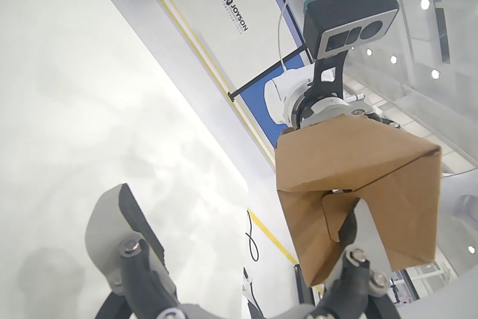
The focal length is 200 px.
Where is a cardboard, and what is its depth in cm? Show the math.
Pixel: (391, 168)
Edge pixels: (282, 208), (440, 179)
Span in pixels = √((440 - 282)² + (208 - 179)²) = 161 px
Real span ≈ 7.9 cm
Depth = focal length × real span / span in pixels = 200 × 7.9 / 161 = 9.8 cm
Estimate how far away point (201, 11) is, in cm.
230.1
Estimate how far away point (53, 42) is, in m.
0.246
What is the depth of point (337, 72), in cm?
22.8
